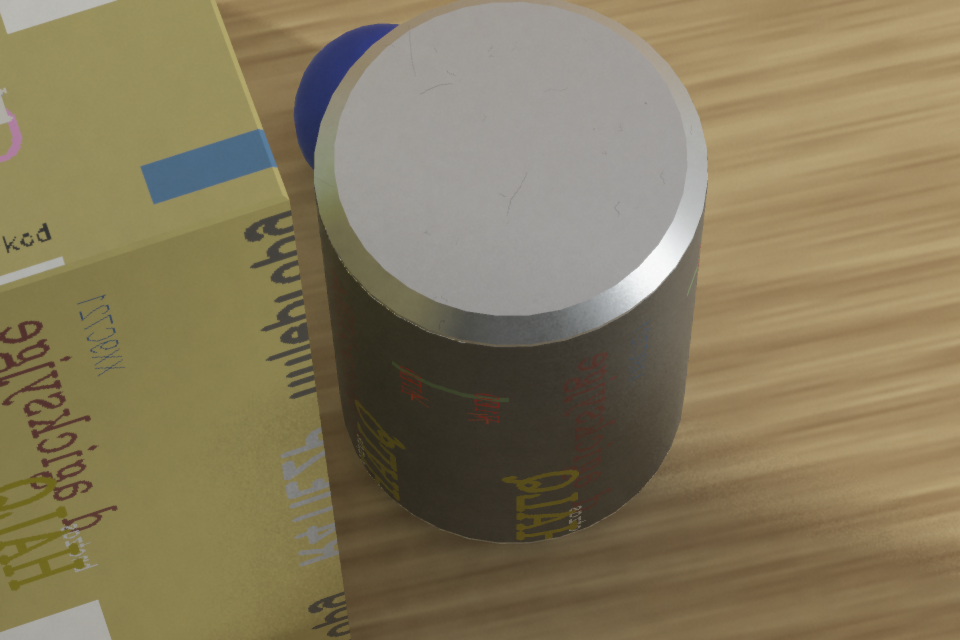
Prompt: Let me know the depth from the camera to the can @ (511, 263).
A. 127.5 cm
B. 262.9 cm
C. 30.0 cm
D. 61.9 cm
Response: D. 61.9 cm

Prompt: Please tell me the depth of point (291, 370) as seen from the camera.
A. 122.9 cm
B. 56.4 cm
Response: B. 56.4 cm

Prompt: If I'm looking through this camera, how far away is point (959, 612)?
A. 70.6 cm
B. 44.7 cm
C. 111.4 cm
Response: A. 70.6 cm

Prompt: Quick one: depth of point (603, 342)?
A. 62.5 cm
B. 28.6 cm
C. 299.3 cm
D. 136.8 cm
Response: A. 62.5 cm

